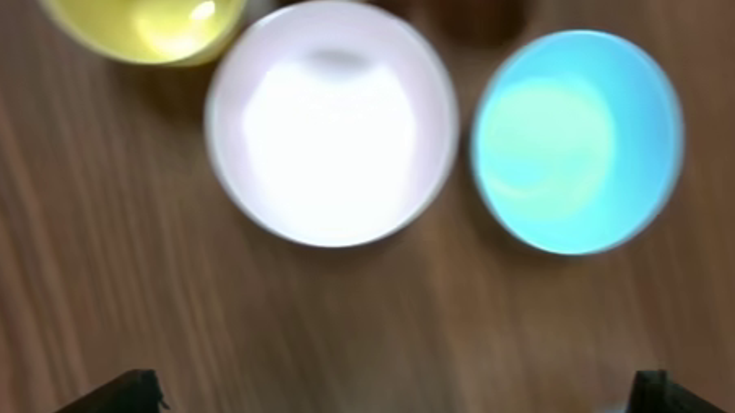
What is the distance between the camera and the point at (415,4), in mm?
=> 305
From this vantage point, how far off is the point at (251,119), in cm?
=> 29.6
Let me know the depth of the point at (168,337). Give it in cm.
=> 30.6
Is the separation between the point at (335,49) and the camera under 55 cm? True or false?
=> True
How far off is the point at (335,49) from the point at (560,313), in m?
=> 0.218
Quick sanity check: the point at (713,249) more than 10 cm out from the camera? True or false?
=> True
